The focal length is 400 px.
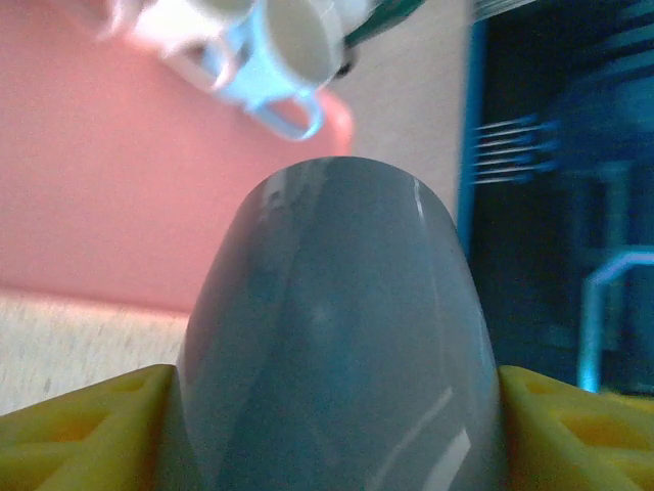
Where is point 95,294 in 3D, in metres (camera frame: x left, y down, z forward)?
(0.175, 0.037, 0.299)

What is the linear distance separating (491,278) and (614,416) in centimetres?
71.8

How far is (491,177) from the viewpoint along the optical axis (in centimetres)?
76.3

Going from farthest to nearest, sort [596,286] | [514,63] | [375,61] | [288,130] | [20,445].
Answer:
[514,63], [596,286], [375,61], [288,130], [20,445]

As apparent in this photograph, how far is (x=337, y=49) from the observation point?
0.338 meters

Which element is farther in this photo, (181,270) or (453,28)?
(453,28)

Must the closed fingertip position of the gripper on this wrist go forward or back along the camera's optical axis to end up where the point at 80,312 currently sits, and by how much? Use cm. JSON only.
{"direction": "forward", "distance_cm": 20.0}

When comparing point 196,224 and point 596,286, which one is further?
point 596,286

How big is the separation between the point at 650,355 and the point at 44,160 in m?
0.758

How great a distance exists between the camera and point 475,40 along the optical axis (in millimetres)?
807

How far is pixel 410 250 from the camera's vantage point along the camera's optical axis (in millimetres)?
85

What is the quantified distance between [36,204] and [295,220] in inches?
10.53

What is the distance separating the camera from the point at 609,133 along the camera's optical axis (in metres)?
0.635

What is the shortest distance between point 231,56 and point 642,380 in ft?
2.242

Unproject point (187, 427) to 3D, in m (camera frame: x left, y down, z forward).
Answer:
(0.024, 0.031, 0.067)

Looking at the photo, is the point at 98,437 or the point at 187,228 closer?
the point at 98,437

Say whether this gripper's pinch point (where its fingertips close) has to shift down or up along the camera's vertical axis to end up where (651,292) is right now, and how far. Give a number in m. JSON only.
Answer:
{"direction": "down", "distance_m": 0.035}

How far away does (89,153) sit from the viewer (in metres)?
0.293

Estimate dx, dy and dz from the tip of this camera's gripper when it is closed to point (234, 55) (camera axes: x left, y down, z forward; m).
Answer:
(0.067, -0.168, 0.188)

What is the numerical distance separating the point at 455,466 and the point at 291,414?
0.028 meters

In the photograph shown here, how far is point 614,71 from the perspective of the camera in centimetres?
64.1

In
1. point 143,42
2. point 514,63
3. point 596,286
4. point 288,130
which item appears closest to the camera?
point 143,42

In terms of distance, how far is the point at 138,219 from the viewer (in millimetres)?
320

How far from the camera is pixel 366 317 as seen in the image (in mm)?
71

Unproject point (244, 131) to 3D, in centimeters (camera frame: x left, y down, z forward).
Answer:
(8.1, -11.2, 39.1)

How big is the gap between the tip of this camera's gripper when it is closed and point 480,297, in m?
0.719

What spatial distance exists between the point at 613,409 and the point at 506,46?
871 millimetres
